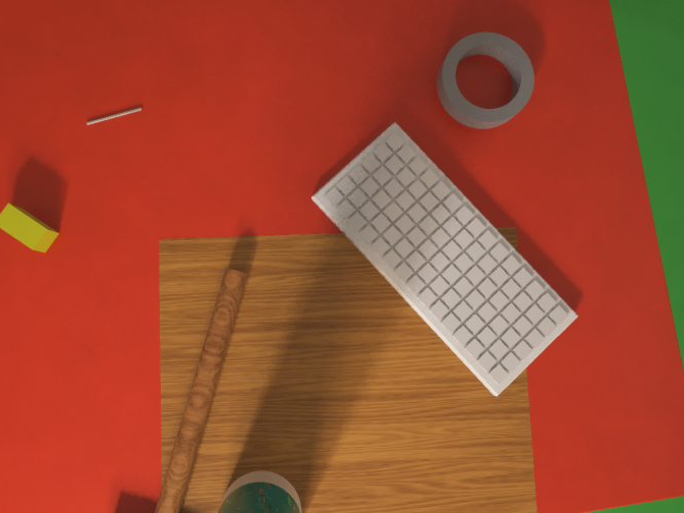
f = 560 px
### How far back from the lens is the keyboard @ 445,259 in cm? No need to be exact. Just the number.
63

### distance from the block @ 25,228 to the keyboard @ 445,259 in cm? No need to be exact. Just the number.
45

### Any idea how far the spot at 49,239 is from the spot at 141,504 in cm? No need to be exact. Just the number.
30

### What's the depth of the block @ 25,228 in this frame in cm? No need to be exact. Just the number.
57

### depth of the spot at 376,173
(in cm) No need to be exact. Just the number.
63

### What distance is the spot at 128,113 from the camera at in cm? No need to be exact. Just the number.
63

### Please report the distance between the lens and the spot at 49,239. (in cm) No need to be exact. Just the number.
59

